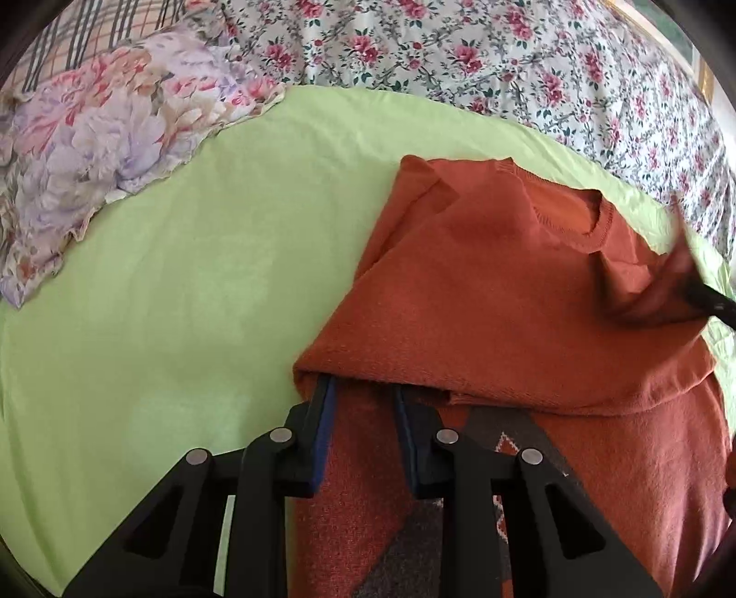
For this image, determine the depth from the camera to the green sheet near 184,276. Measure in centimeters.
17 centimeters

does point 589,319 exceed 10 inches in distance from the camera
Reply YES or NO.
NO

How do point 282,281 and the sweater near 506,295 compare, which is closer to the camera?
the sweater near 506,295

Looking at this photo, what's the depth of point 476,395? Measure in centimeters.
12 centimeters

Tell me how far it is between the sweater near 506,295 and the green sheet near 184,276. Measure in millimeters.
202 millimeters

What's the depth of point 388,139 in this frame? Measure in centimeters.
27 centimeters

